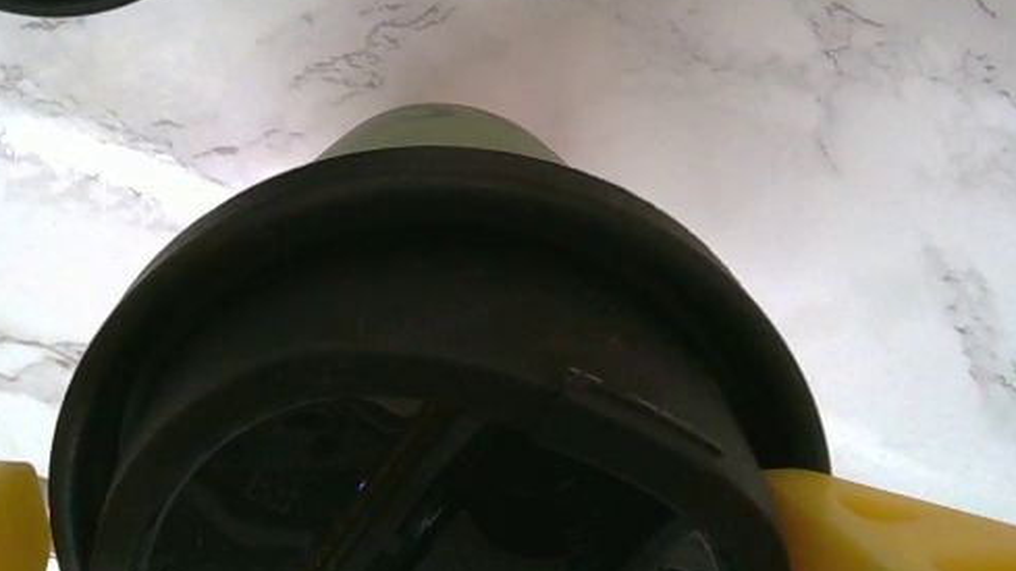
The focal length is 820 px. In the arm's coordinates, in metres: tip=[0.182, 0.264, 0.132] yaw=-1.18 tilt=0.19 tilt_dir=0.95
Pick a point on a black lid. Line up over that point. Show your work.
Black lid: pixel (433, 414)
Spot straight below the gripper: (393, 507)
Error right in the image ≈ 0.006 m
Error up in the image ≈ 0.021 m
Image right, in the arm's axes = (cos(yaw), sin(yaw)) = (cos(-1.18), sin(-1.18)) = (0.381, -0.925)
Image up, in the arm's axes = (-sin(yaw), cos(yaw)) = (0.925, 0.381)
Move = error right * image right + error up * image up = 0.006 * (0.381, -0.925) + 0.021 * (0.925, 0.381) = (0.022, 0.002) m
Target = tip + move = (0.182, 0.264) + (0.022, 0.002) = (0.204, 0.266) m
Distance to move = sqrt(0.022^2 + 0.002^2) = 0.022 m
Lined up before moving (within 0.02 m)? 0.022 >= 0.02, so no
